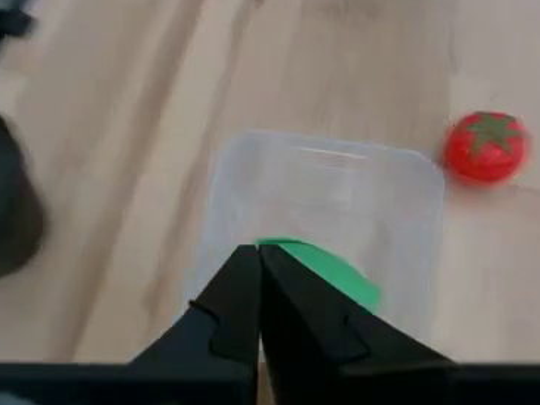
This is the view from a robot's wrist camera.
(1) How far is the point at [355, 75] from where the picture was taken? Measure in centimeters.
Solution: 41.2 cm
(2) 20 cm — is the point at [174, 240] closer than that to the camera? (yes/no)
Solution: no
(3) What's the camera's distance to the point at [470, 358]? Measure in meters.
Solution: 0.330 m
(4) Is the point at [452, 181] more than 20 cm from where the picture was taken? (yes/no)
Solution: yes
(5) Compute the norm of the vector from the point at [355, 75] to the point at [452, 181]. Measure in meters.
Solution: 0.118 m
